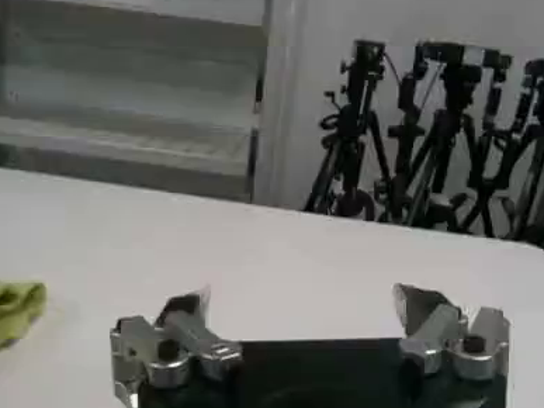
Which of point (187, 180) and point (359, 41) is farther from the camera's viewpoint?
point (187, 180)

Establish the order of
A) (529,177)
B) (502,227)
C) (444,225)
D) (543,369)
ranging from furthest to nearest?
(502,227)
(444,225)
(529,177)
(543,369)

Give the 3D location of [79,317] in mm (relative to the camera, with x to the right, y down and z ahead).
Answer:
(-167, 98, 412)

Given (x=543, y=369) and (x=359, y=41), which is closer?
(x=543, y=369)

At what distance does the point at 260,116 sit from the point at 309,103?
2.111 ft

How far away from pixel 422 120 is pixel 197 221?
3.161ft

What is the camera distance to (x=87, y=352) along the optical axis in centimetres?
37.0

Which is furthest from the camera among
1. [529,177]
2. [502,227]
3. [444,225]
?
[502,227]

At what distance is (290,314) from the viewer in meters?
0.449

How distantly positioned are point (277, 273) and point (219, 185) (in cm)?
105.5

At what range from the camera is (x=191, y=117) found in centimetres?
153.1

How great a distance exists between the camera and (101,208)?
0.645 metres

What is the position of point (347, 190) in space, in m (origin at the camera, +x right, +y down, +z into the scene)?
(0.195, -0.034, 1.183)

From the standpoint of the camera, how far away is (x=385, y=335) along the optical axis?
432 mm

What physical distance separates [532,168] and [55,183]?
1152 millimetres

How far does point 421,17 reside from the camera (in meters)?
1.558

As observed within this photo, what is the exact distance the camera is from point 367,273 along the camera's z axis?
547 millimetres

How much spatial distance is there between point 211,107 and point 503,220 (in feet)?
3.363

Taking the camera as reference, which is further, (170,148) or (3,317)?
(170,148)

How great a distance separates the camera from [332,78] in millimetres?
1620

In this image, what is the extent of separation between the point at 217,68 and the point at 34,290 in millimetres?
1184

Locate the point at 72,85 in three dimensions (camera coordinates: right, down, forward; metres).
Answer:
(-0.649, -0.387, 1.542)

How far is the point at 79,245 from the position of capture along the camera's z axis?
538mm
